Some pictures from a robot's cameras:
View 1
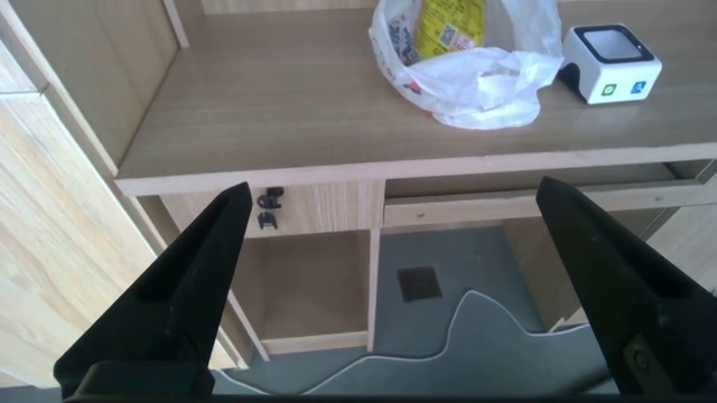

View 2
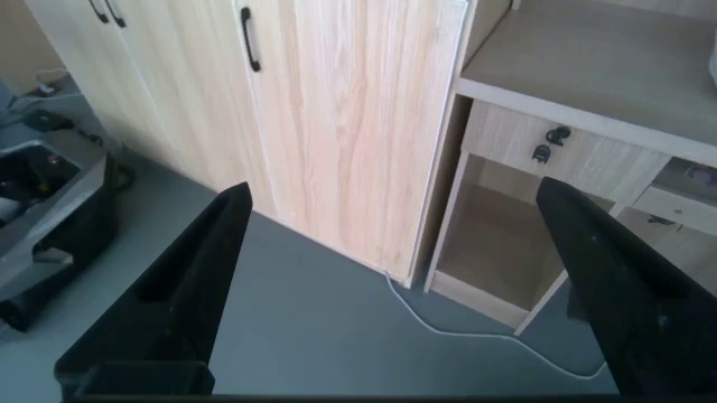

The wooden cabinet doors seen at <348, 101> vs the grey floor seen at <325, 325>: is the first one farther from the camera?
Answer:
no
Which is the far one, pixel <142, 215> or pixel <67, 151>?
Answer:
pixel <142, 215>
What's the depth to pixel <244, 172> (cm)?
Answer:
97.4 centimeters
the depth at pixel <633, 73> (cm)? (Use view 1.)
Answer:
48.2 centimeters
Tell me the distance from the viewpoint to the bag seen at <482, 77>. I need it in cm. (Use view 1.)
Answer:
40.7 centimeters
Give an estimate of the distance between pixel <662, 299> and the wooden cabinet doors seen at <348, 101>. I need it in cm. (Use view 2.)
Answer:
62.7 centimeters
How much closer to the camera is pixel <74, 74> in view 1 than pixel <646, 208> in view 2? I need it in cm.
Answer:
21.4 centimeters
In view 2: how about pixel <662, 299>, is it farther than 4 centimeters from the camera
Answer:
yes
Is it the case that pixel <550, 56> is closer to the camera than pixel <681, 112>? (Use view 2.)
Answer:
no
